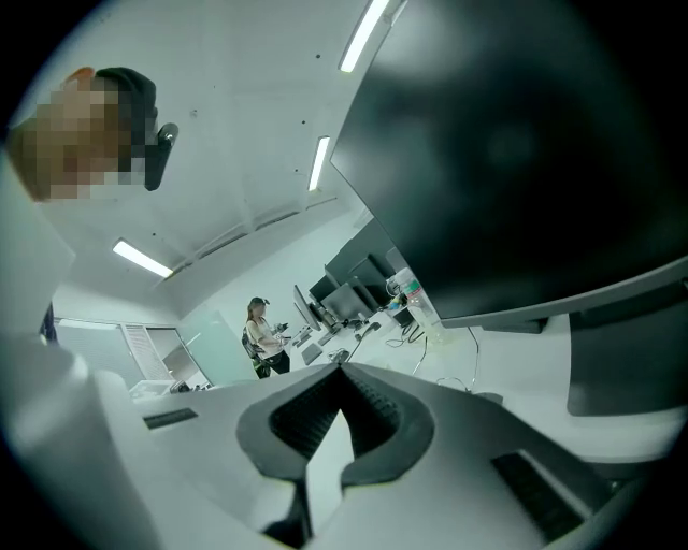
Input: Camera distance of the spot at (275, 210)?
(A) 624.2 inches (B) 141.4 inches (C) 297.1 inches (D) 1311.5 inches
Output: B
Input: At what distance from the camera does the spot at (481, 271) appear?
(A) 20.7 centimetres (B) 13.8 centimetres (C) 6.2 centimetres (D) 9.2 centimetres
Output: B
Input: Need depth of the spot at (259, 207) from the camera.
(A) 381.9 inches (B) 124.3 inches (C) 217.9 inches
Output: B
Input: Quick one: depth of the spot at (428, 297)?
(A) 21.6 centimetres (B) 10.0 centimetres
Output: A
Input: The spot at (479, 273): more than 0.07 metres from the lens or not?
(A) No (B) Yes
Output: B
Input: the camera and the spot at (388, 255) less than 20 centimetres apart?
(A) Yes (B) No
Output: B
